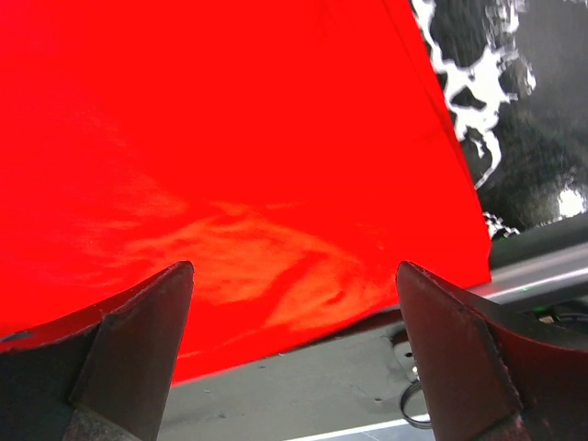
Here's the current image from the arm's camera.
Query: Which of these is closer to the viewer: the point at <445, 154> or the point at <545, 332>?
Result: Pretty sure it's the point at <545, 332>.
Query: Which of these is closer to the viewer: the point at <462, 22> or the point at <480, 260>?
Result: Pretty sure it's the point at <462, 22>.
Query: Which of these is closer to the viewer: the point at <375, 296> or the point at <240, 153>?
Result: Pretty sure it's the point at <240, 153>.
